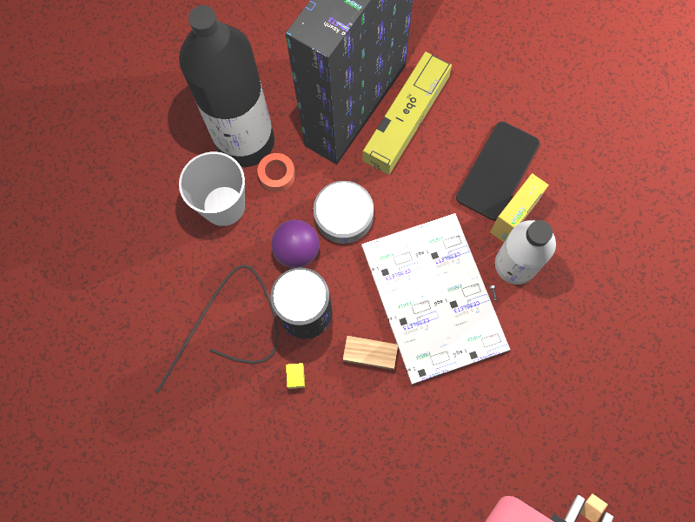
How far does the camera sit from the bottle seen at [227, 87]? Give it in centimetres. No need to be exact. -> About 87 centimetres
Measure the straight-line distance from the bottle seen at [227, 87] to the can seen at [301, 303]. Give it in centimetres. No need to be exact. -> About 28 centimetres
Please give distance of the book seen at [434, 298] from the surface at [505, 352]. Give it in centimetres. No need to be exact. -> About 12 centimetres
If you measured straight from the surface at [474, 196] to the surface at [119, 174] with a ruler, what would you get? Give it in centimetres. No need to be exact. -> About 52 centimetres
